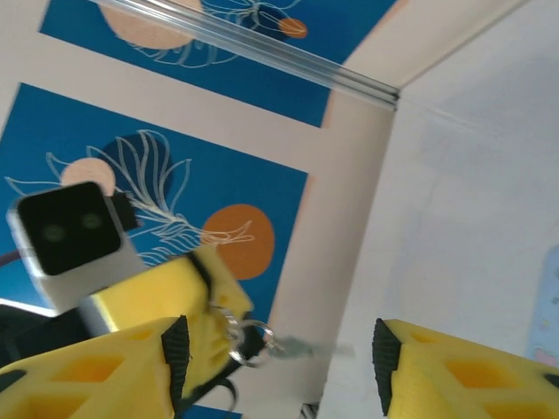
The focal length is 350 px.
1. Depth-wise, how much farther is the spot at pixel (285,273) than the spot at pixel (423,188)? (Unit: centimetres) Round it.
roughly 21 centimetres
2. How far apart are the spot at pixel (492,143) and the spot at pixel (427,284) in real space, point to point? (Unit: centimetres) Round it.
roughly 20 centimetres
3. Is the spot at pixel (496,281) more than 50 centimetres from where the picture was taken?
nope
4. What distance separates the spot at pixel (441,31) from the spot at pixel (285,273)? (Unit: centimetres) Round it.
roughly 55 centimetres
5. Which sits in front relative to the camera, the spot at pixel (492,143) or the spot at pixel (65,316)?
the spot at pixel (65,316)
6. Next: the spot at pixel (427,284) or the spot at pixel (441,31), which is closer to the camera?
the spot at pixel (427,284)
